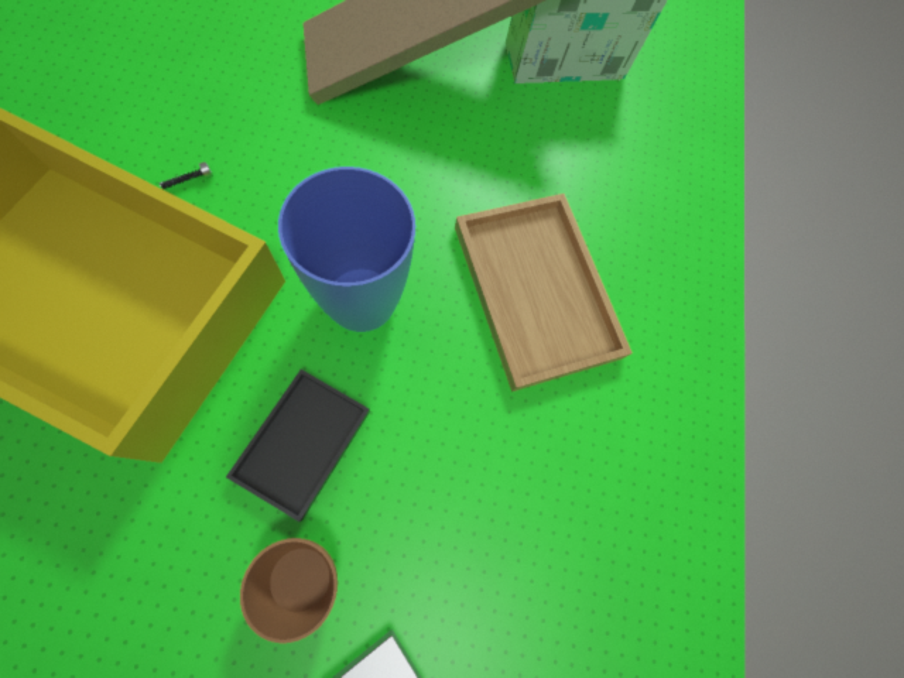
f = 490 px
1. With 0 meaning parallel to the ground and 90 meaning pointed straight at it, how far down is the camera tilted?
Around 71°
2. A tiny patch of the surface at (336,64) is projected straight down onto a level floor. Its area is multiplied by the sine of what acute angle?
Around 63°
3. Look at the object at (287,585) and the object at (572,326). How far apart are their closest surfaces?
Around 15.1 centimeters
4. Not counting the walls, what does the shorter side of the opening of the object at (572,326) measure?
Around 7.7 centimeters
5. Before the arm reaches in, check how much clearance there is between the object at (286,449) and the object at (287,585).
Around 1.1 centimeters
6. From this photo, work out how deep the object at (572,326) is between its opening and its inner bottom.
Around 1.0 centimeters
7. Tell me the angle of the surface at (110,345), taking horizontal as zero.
Around 0°
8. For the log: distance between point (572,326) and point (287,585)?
Around 24.7 centimeters
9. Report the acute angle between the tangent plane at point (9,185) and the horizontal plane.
Around 90°
